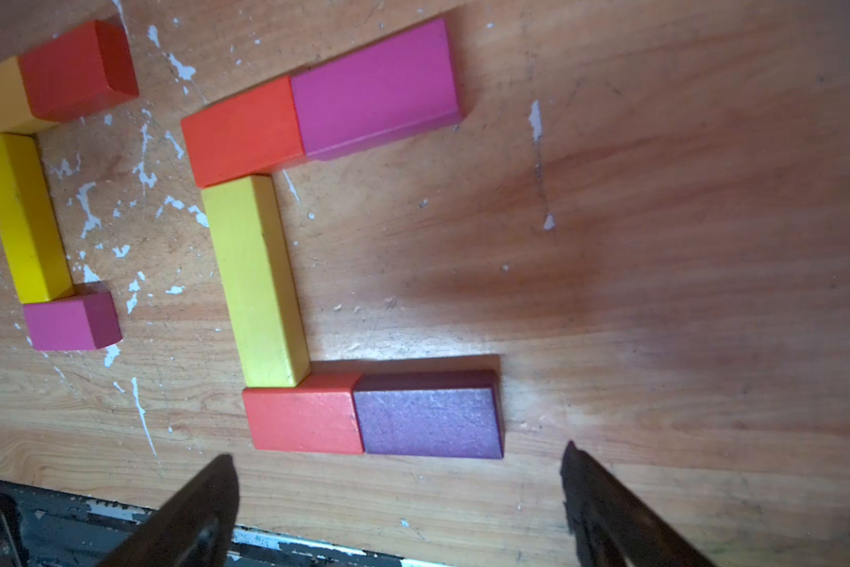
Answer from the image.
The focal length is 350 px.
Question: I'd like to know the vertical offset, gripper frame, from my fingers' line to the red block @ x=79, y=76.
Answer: up 0.093 meters

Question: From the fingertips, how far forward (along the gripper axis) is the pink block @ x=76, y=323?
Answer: ~0.104 meters

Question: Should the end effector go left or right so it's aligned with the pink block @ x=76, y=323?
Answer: left

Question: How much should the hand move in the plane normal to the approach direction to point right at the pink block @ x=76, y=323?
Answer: left 0.190 meters, then down 0.025 meters

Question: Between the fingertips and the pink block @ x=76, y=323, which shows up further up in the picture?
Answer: the pink block @ x=76, y=323

